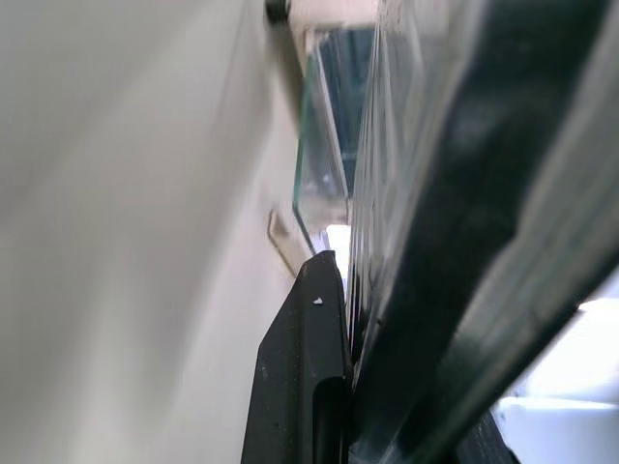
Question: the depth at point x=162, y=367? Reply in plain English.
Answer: Point x=162, y=367 sits 13.5 cm from the camera.

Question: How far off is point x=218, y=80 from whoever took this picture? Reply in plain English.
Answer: Along the camera's viewing axis, point x=218, y=80 is 18.8 cm out.

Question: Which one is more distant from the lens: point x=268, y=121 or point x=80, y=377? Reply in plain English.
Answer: Comparing point x=268, y=121 with point x=80, y=377, the object at greater depth is point x=268, y=121.

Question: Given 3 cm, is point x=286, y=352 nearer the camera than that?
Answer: No.

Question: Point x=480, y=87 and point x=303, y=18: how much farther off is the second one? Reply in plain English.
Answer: The offset in depth of point x=303, y=18 relative to point x=480, y=87 is 23.1 cm.

